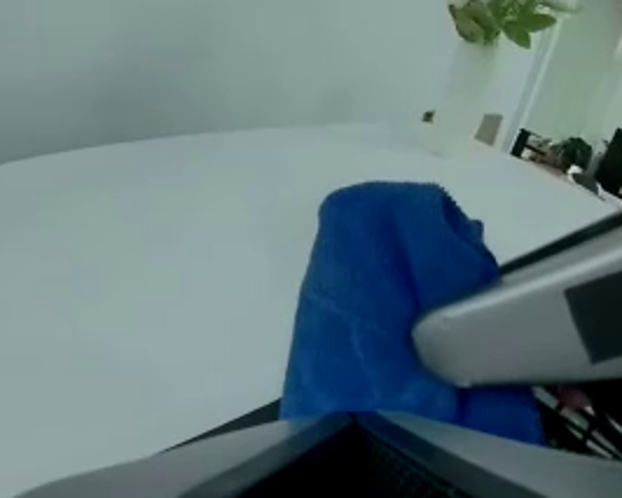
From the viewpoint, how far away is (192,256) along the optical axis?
9.39 inches

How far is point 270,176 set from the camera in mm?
359

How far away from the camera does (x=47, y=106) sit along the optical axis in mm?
415

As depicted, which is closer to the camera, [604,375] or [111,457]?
[604,375]

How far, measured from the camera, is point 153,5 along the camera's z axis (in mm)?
425

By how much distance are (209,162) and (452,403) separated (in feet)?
1.14

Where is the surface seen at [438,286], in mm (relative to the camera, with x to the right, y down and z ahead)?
(37, 11, 99)

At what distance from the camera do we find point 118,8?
0.40 meters

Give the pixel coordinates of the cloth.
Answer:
(382, 291)

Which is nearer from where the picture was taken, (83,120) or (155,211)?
(155,211)

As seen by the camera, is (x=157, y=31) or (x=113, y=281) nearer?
(x=113, y=281)

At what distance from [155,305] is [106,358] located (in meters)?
0.04

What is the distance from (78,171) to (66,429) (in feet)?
0.91

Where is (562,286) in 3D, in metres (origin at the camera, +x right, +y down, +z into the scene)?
(0.054, 0.009, 0.066)

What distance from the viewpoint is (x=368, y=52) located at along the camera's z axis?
0.71m

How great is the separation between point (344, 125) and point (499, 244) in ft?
1.16

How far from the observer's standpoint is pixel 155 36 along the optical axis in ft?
1.49

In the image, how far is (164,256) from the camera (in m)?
0.23
